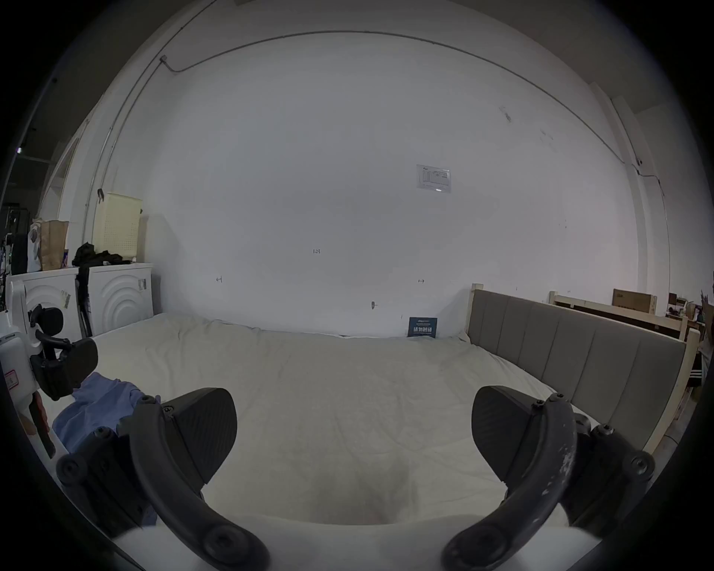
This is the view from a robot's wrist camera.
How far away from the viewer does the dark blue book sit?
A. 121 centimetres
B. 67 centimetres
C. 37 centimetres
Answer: A
